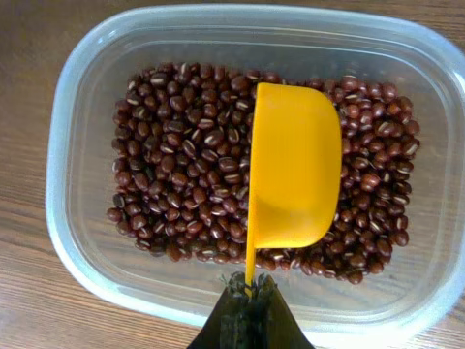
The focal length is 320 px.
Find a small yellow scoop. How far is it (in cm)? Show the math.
Location: (295, 129)
Edge pixels: (291, 247), (299, 87)
Size in the image = √((299 - 291)² + (247 - 87)²) = 160 px
True size ≈ 5.6 cm
Distance from the camera = focal length · true size / size in the image = 320 · 5.6 / 160 = 11.2 cm
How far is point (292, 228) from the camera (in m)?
0.101
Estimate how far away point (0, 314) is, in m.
0.212
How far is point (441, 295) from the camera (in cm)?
17.3
